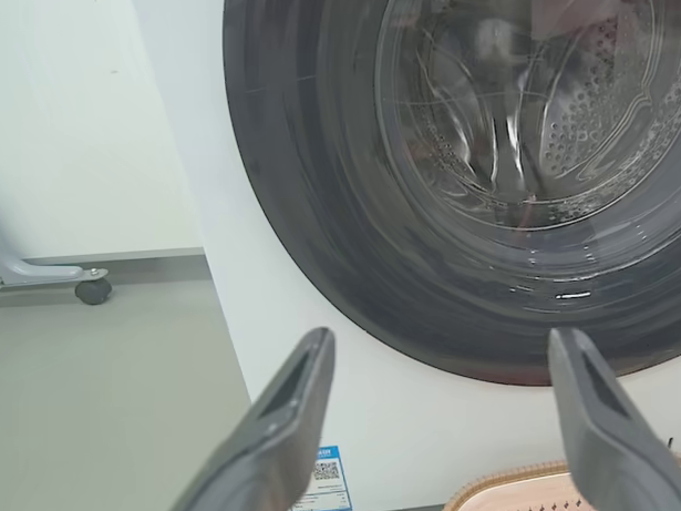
Say the depth of the spot at (x=517, y=292). Report lengths in m.
Roughly 0.455 meters.
The spot at (x=63, y=251) and the spot at (x=189, y=151): which of them is farther from the lens?
It would be the spot at (x=63, y=251).
Distance from camera to the spot at (x=443, y=232): does it exceed 0.74 meters? Return a boolean.
False
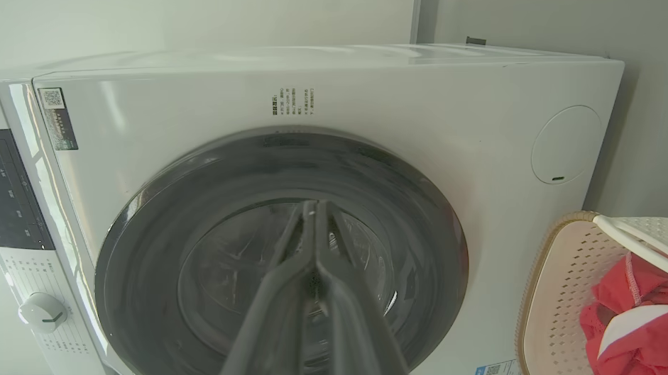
Say the depth of the spot at (x=131, y=313). Report lengths in m.
Roughly 0.443 meters.
The spot at (x=507, y=62) and the spot at (x=496, y=351): which of them is farther from the lens?
It would be the spot at (x=496, y=351).
Distance from camera to the spot at (x=294, y=115): does it exceed 0.2 meters? Return a boolean.
True
